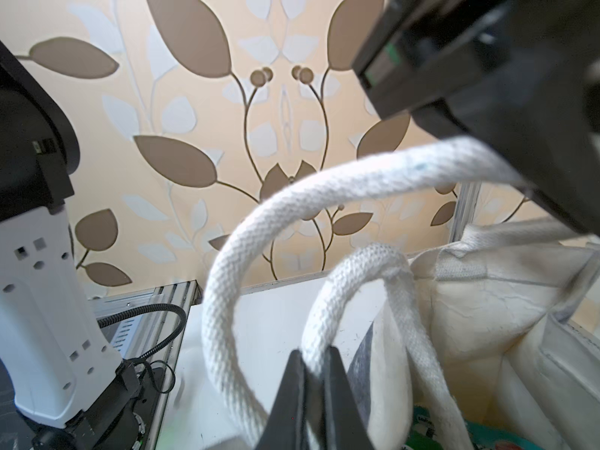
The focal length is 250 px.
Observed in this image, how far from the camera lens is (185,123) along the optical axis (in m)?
0.481

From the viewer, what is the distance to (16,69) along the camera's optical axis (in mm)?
181

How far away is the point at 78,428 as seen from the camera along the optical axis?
0.252 metres

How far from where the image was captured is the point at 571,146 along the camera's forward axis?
0.173ft

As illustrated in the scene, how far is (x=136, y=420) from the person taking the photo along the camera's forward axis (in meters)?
0.360

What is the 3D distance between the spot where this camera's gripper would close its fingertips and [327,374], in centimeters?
2.3

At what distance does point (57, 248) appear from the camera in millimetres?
204

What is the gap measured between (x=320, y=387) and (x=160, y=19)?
53.7cm

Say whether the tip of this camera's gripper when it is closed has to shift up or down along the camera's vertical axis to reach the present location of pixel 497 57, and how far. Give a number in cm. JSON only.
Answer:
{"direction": "up", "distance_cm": 7.9}

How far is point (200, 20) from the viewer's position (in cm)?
41.8

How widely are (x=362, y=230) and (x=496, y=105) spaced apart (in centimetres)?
62.2

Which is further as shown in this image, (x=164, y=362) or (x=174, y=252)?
(x=174, y=252)

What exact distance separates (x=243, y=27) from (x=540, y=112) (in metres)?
0.505

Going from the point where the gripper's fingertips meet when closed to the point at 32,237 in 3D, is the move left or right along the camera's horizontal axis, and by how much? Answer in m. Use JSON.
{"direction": "left", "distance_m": 0.190}

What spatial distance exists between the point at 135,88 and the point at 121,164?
135 mm

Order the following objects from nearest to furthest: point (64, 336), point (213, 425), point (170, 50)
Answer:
point (64, 336)
point (213, 425)
point (170, 50)

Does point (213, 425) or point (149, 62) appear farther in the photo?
point (149, 62)

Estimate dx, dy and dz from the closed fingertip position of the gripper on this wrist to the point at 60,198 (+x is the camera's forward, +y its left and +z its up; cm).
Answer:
(10.0, 18.0, 6.6)

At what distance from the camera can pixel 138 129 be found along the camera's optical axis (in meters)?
0.474

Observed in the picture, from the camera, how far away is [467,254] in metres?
0.203

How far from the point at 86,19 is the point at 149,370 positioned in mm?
515

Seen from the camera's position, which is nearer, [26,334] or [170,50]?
[26,334]

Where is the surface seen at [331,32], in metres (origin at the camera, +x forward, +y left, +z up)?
(0.455, -0.059, 0.334)

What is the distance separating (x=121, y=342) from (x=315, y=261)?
0.430 meters

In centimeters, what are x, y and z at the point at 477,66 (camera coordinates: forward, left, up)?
(5.1, -3.8, 3.2)

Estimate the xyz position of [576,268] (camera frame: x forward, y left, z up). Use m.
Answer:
(0.168, -0.197, -0.029)

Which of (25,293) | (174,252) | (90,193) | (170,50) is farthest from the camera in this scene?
(174,252)
